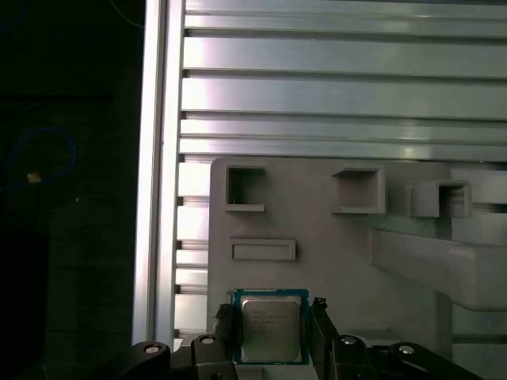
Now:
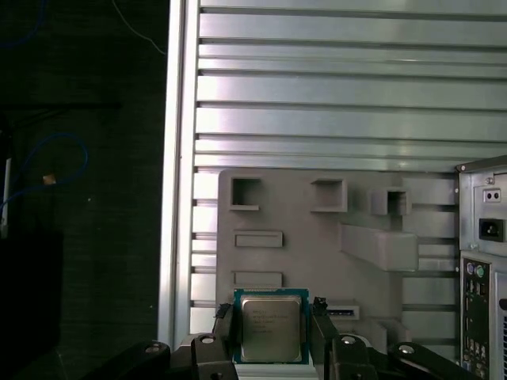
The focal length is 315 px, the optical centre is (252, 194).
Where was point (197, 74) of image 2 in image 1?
[183, 35]
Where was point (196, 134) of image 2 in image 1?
[181, 113]
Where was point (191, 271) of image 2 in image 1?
[175, 291]
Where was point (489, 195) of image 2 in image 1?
out of view
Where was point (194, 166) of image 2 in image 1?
[179, 154]
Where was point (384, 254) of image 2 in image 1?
[472, 283]
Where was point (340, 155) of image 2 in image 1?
[369, 139]
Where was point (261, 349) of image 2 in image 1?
moved
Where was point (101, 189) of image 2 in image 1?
[89, 188]
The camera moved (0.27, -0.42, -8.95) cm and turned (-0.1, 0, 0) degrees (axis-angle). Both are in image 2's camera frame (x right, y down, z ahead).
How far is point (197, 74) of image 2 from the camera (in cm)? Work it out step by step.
Same point in image 1: (183, 35)
Lens distortion: small
Corrected for the turn = (183, 35) rotated by (0.1, 0, 0) degrees = (183, 34)
Disparity in y = 34 − 74 = -40 px
Pixels from centre = 34 − 194 = -160 px
Depth = (focal length × move down − pixels from centre × move ahead) ÷ disparity = (315 × (-0.42) − (-160) × (-8.95)) ÷ (-40) = (-132.3 − 1432) ÷ (-40) = -1564.3 ÷ (-40) = 39.1 cm
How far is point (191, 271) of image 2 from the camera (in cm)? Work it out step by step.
Same point in image 1: (175, 291)
Lens distortion: small
Corrected for the turn = (175, 291) rotated by (0.1, 0, 0) degrees = (175, 290)
Disparity in y = 290 − 271 = 19 px
Pixels from centre = 290 − 194 = 96 px
Depth = (focal length × move down − pixels from centre × move ahead) ÷ disparity = (315 × (-0.42) − 96 × (-8.95)) ÷ 19 = (-132.3 − (-859.2)) ÷ 19 = 726.9 ÷ 19 = 38.3 cm
